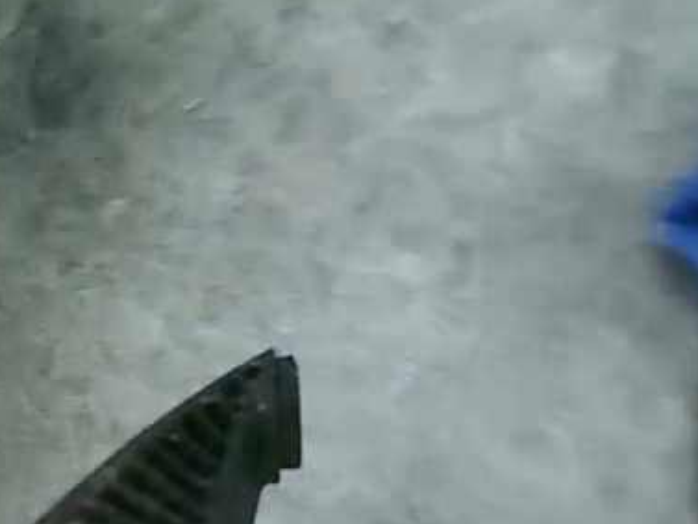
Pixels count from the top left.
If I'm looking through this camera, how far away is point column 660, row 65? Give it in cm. 18.2 cm
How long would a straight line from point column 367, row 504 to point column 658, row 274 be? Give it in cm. 8.8 cm
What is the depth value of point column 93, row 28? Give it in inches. 7.1 in
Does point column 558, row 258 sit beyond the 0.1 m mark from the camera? Yep
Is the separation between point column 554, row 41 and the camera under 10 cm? Nope
